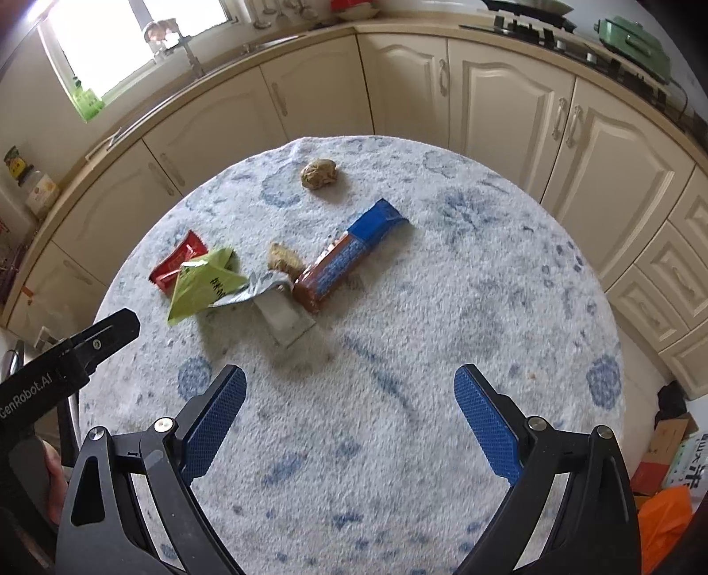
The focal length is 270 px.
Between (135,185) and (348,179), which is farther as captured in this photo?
(135,185)

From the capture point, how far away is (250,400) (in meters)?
0.167

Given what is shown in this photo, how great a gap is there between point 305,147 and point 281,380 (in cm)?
27.1

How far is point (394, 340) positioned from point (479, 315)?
0.059 metres

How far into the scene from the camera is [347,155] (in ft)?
0.921

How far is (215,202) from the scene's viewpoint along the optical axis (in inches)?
11.56

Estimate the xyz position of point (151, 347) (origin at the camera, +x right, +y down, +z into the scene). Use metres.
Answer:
(-0.186, 0.054, 0.208)

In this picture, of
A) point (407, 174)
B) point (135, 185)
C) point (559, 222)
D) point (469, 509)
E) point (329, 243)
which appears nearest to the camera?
point (469, 509)

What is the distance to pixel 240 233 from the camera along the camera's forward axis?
9.92 inches

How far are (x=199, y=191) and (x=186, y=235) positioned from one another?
109mm

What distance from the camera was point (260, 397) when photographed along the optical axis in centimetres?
16.7

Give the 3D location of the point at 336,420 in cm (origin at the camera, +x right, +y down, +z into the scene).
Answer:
(-0.7, 7.8, 15.2)

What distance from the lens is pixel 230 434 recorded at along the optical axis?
6.19 inches

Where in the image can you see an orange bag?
(664,527)

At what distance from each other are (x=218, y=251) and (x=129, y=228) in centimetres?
76.9

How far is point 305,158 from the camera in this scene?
0.293m

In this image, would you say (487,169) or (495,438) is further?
(487,169)

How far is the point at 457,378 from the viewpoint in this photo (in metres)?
0.110
